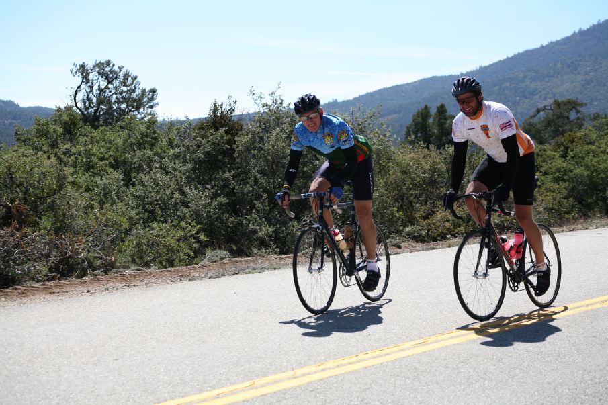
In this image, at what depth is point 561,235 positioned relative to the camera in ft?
37.9

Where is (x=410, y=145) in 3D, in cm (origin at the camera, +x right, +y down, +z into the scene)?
(405, -217, 2109)

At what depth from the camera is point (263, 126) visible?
17.9 m

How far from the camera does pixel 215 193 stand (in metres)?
17.2

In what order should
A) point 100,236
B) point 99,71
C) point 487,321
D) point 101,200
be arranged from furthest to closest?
point 99,71
point 101,200
point 100,236
point 487,321

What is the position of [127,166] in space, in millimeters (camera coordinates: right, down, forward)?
(-9071, -1835, 28641)

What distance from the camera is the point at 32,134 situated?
3719cm

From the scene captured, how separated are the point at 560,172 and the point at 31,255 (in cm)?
2381

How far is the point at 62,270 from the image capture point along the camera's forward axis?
851cm

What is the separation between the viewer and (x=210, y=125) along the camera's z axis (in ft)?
61.2

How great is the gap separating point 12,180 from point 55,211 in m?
0.93

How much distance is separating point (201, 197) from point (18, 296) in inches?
397

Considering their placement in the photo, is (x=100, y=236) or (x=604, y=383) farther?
(x=100, y=236)

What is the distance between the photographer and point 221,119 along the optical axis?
18.7 meters

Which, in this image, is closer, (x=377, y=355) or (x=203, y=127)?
(x=377, y=355)

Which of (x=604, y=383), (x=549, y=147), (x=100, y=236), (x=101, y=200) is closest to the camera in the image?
(x=604, y=383)

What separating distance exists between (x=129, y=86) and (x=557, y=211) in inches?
2582

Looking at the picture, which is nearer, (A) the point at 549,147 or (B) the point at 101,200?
(B) the point at 101,200

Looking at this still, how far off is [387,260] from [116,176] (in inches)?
722

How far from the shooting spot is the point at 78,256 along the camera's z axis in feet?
28.5

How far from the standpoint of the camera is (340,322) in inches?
205

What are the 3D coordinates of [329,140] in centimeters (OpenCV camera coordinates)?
(26, -62, 561)

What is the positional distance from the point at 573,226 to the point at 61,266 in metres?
11.5
